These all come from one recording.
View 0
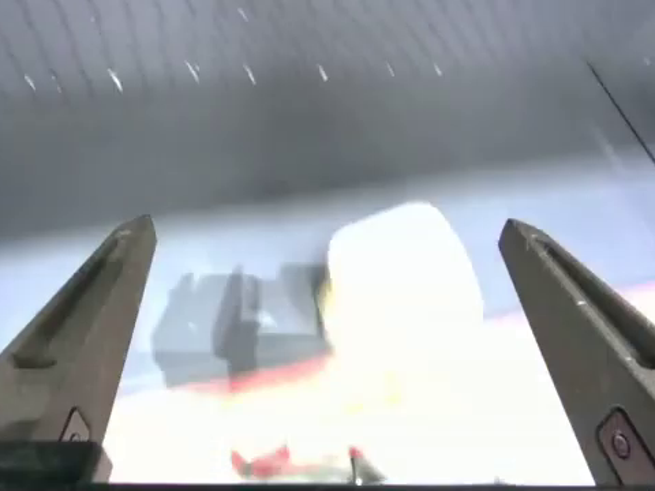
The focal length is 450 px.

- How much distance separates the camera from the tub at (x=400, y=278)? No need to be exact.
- About 28 centimeters.
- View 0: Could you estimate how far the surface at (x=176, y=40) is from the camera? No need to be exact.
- About 38 centimeters.
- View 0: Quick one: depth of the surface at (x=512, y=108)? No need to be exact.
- About 48 centimeters.
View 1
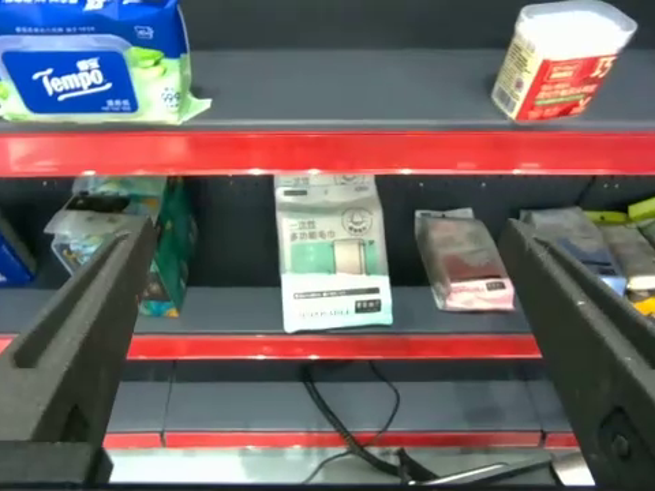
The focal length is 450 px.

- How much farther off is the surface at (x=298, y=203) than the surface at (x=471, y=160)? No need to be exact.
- About 32 centimeters.
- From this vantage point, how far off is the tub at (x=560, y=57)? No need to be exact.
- About 37 centimeters.
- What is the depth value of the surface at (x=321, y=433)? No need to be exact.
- About 101 centimeters.
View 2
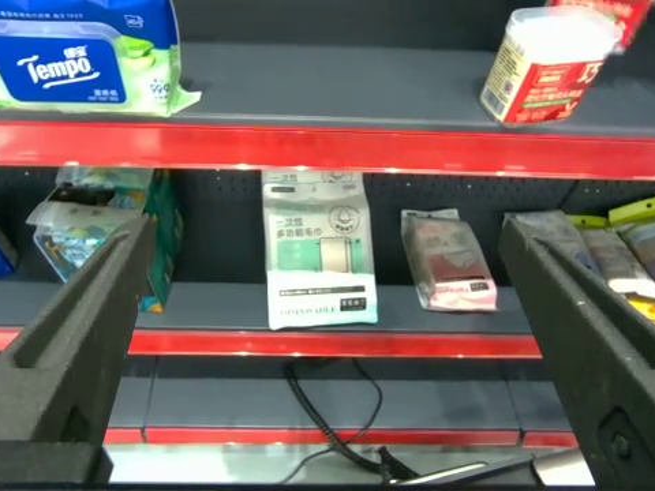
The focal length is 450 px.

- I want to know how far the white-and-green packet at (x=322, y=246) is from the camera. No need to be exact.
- About 72 centimeters.
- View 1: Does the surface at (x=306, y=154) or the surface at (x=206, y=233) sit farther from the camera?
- The surface at (x=206, y=233).
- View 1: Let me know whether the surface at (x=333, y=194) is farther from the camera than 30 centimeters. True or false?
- True.
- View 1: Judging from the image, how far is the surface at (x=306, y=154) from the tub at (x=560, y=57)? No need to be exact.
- About 22 centimeters.
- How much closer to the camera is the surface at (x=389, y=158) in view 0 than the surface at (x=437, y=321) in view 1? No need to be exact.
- 32 centimeters.
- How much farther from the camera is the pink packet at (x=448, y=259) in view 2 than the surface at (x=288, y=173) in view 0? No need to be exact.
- 38 centimeters.
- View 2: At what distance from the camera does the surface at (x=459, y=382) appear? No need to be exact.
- About 111 centimeters.
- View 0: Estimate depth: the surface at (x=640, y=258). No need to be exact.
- About 41 centimeters.
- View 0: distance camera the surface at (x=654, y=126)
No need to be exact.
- About 50 centimeters.
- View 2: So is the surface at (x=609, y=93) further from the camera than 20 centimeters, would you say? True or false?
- True.
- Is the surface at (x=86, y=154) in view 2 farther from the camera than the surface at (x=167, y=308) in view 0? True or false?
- True.
